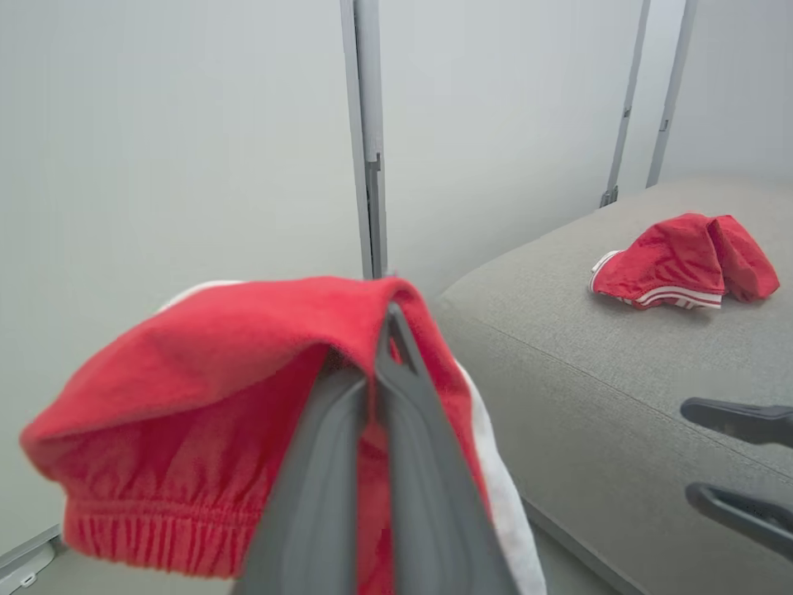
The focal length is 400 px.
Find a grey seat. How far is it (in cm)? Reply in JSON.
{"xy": [585, 366], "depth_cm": 45.5}
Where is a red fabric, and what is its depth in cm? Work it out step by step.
Pixel: (695, 259)
Endpoints: (683, 214), (685, 307)
Span in pixels = sqrt((685 - 683)^2 + (307 - 214)^2) = 93 px
Actual span ≈ 11.3 cm
Depth = focal length * actual span / span in pixels = 400 * 11.3 / 93 = 48.6 cm
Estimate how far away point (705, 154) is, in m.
1.221
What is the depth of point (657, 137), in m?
1.305
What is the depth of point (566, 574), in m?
0.565
